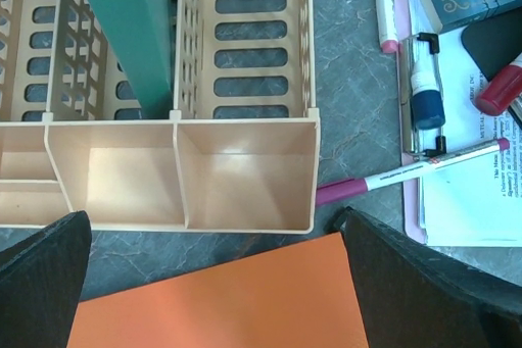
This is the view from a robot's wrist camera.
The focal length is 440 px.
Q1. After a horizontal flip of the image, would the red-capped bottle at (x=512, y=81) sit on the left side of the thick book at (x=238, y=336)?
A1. yes

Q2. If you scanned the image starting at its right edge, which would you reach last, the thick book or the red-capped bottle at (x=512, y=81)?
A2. the thick book

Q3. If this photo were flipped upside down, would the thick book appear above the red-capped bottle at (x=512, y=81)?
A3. yes

